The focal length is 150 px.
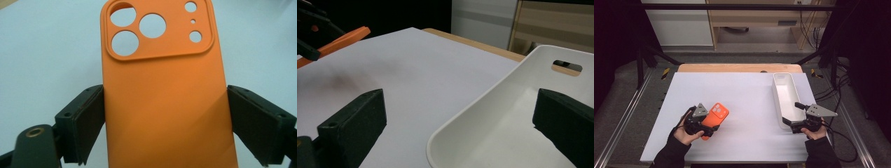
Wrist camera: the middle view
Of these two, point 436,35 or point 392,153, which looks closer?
point 392,153

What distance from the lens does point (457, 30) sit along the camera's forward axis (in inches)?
71.05

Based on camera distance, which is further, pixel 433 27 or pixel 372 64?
pixel 433 27

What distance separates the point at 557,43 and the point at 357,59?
1416mm

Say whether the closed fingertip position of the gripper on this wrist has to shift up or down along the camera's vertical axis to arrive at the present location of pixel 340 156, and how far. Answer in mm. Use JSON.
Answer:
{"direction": "down", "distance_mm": 21}

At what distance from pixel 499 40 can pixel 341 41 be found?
1501mm

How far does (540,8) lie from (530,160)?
138.0 cm

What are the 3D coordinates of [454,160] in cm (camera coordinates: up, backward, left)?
(-8.5, -16.8, -1.0)

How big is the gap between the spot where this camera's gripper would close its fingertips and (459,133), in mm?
57

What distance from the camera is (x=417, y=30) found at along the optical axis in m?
0.676

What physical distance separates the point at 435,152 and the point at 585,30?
144.5 centimetres

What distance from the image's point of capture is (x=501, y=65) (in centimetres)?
39.9

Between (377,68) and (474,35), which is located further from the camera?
(474,35)

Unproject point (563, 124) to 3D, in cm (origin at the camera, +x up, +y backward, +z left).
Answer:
(-1.9, -7.1, -5.6)

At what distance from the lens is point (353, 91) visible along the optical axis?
0.327m

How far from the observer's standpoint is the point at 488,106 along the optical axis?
7.05 inches

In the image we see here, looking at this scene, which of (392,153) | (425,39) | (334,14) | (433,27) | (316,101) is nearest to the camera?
(392,153)

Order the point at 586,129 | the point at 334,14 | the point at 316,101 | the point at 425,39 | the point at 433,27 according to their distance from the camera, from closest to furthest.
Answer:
the point at 586,129
the point at 316,101
the point at 425,39
the point at 334,14
the point at 433,27

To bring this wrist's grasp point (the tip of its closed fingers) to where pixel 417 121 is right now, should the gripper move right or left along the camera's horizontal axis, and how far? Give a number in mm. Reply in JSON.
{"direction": "left", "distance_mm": 54}

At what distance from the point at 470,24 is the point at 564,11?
0.820m

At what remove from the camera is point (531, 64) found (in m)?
0.256

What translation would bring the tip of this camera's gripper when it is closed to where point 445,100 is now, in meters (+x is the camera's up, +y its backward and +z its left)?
(-0.026, -0.181, 0.009)

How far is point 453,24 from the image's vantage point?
1.810 meters

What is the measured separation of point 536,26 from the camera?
1.269m

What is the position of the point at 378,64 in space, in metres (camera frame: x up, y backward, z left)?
(0.056, -0.428, 0.188)

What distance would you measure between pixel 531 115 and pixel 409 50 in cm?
39.3

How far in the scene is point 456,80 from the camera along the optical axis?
34.7 centimetres
